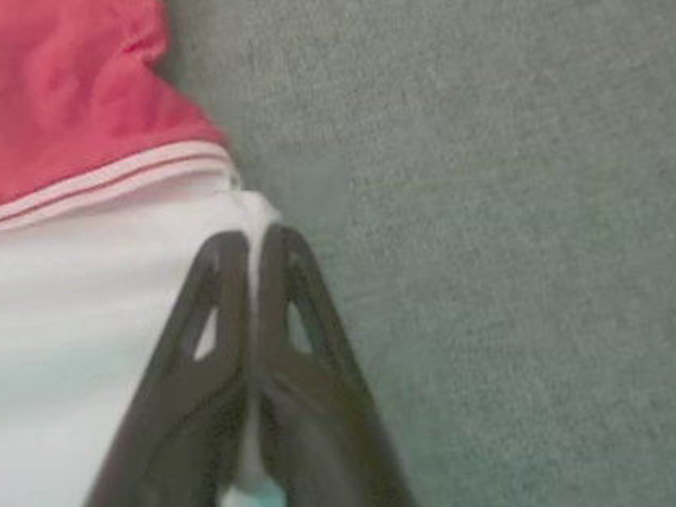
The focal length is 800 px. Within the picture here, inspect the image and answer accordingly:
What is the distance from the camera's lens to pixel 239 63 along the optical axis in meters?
0.21

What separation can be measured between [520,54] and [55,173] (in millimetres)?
120

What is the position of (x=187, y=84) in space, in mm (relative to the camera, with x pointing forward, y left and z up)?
(207, 40, 45)

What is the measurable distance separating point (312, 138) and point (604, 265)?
0.07 m

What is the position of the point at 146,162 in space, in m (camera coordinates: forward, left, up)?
(0.181, 0.045, 0.021)

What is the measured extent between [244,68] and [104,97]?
3.8cm

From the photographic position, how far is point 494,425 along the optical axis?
0.18 m

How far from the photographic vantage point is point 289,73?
20.6 cm

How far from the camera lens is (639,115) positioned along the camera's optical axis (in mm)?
198

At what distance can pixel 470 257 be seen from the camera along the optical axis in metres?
0.19

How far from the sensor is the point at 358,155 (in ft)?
0.66

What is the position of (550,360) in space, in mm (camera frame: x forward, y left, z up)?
(187, -47, -24)

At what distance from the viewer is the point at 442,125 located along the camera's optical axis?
0.659 ft

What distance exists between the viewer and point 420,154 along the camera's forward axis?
0.20 meters

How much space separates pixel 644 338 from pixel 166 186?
11.2cm

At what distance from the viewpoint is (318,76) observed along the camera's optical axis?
20.6 cm
